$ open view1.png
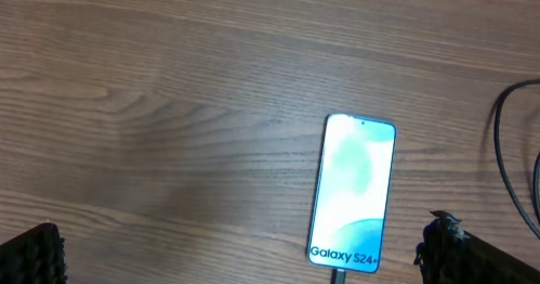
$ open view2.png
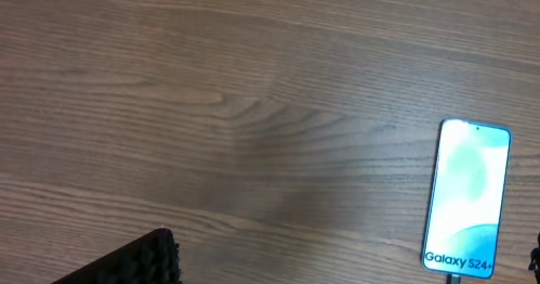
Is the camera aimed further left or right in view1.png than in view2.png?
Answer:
Right.
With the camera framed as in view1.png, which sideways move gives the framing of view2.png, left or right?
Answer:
Left.
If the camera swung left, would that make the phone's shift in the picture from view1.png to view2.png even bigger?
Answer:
Yes.
